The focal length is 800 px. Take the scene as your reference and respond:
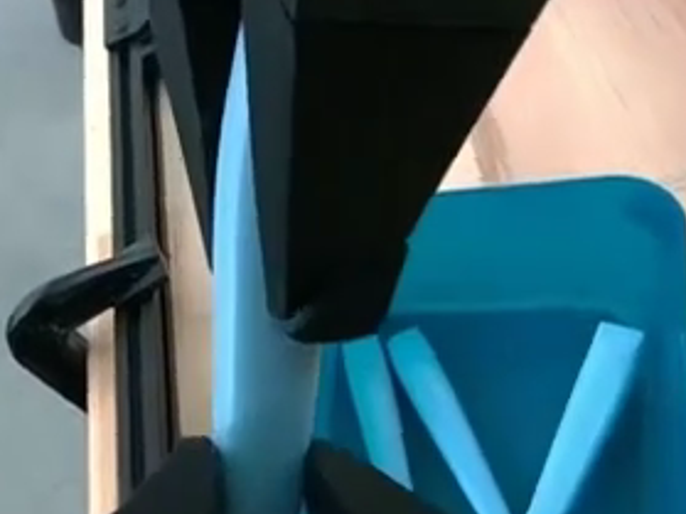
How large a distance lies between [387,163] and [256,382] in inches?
1.19

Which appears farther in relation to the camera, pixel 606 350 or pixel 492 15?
pixel 606 350

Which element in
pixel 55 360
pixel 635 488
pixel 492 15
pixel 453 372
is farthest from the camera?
pixel 55 360

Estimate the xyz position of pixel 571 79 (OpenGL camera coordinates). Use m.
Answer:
(0.090, 0.071, -0.354)

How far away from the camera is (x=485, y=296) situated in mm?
305

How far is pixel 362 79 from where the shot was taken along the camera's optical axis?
8.1 centimetres

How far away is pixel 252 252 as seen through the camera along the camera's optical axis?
9.3 cm

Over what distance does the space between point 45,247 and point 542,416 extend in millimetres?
1425

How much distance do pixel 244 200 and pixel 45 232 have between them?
5.198 ft

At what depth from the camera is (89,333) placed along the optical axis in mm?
339

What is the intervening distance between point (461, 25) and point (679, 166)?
0.860 ft

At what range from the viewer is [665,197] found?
0.799 ft

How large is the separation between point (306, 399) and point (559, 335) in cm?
21.1

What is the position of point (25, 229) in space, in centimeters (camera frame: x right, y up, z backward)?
(-65.5, 6.0, -157.6)

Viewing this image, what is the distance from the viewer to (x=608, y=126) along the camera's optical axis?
0.339 meters

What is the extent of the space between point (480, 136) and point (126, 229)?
6.23 inches

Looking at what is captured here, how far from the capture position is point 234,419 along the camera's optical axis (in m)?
0.098

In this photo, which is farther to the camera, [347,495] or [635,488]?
[635,488]

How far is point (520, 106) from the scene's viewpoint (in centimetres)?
35.4

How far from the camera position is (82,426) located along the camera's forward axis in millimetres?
1305

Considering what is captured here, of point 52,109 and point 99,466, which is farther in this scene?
point 52,109

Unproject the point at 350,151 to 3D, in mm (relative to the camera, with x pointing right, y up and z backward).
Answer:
(0, 11, -85)

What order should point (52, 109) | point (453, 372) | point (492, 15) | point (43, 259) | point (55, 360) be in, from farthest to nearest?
point (52, 109)
point (43, 259)
point (55, 360)
point (453, 372)
point (492, 15)
